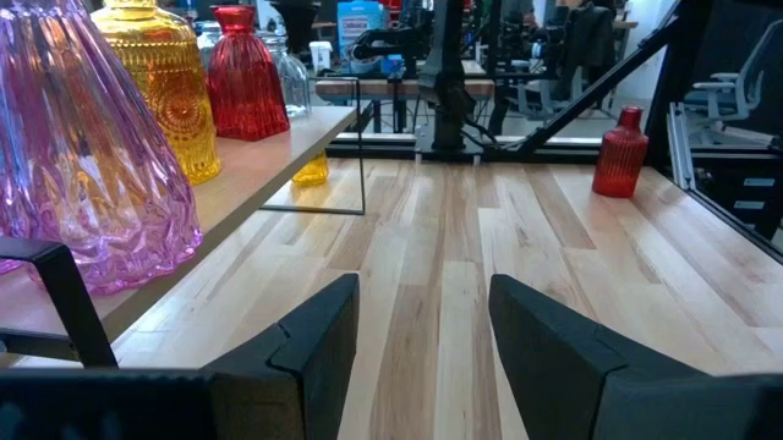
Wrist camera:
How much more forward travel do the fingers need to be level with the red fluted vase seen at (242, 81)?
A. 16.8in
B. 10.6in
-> B.
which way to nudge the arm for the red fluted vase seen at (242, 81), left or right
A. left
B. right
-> A.
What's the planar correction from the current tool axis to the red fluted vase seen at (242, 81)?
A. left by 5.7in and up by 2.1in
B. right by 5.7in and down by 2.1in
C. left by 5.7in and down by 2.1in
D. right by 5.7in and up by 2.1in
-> A.
